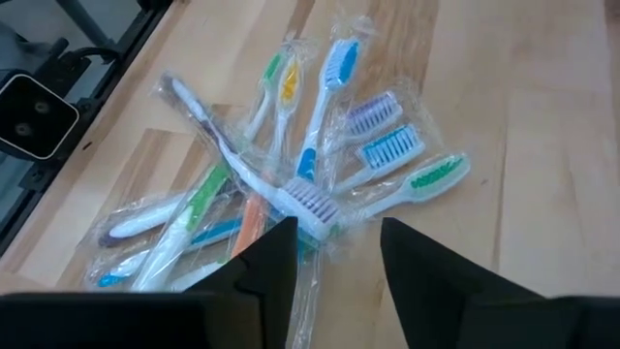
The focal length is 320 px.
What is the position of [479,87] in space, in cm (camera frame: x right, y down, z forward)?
(9.2, -4.8, 17.0)

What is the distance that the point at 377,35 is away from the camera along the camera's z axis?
0.206 m

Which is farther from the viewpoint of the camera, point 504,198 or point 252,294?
point 504,198

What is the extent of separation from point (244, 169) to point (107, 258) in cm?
9.9

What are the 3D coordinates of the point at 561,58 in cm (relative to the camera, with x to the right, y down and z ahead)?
(13.4, -6.2, 16.7)

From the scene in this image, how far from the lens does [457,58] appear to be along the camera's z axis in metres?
0.183

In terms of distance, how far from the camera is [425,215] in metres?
0.146

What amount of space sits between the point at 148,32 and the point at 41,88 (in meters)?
0.103

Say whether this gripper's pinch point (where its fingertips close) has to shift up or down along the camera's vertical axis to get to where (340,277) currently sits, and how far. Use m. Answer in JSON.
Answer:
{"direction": "down", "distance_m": 0.028}

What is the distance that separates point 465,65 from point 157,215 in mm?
194

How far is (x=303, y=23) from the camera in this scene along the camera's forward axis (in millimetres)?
229

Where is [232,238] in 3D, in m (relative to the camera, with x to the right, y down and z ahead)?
(-0.040, 0.032, 0.162)

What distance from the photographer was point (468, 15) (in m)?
0.195

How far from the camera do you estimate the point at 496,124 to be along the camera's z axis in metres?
0.158

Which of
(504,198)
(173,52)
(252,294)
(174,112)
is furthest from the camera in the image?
(173,52)

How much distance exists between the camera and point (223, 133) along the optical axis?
188 mm

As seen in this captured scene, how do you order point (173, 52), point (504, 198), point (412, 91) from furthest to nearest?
point (173, 52) → point (412, 91) → point (504, 198)

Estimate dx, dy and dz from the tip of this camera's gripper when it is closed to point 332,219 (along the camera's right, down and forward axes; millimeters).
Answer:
(-1, 0, 24)

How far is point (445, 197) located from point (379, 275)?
4.8cm

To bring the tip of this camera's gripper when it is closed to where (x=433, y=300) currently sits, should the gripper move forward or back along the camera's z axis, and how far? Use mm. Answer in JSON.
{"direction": "back", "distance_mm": 40}

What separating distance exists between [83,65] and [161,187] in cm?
13.1

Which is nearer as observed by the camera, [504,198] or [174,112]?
[504,198]

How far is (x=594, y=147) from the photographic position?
0.142 m

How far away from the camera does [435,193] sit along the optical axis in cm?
14.2

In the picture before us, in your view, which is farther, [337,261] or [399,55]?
[399,55]

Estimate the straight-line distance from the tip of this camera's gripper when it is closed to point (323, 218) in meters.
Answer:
0.025

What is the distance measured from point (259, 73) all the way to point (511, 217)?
0.563ft
